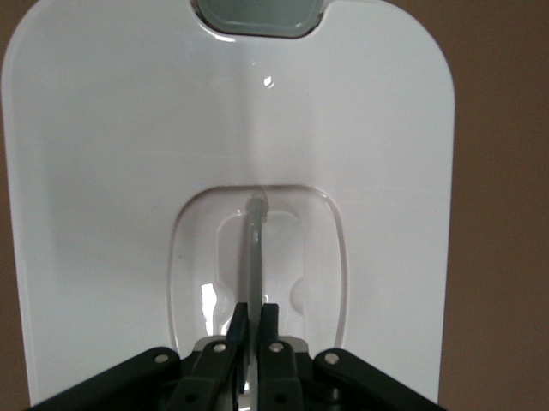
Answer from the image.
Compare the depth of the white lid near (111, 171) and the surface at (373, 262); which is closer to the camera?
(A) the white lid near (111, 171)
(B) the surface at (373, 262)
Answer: A
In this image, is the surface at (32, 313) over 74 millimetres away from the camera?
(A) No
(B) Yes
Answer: B
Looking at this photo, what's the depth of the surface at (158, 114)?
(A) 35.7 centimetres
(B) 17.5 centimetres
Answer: B
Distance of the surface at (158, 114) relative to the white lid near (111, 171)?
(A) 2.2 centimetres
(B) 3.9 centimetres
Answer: B
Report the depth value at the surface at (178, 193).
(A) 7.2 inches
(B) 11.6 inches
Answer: A
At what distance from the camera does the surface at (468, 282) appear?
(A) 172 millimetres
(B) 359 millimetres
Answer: B
